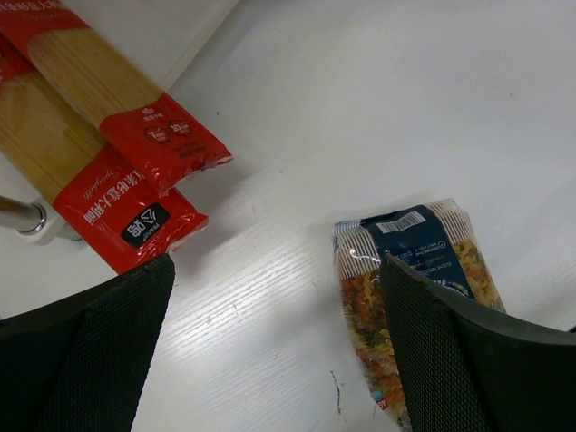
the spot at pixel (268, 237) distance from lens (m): 0.380
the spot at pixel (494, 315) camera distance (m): 0.084
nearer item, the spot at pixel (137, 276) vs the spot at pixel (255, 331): spot at pixel (137, 276)
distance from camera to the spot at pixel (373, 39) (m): 0.421
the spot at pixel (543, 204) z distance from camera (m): 0.373
